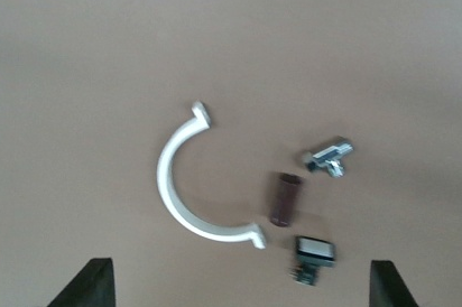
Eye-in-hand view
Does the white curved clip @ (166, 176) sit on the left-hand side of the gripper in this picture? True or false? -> true
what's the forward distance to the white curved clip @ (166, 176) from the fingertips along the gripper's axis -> roughly 36.8cm
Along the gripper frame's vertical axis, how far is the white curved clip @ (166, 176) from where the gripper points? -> down 3.9cm
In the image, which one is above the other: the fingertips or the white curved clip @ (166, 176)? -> the white curved clip @ (166, 176)
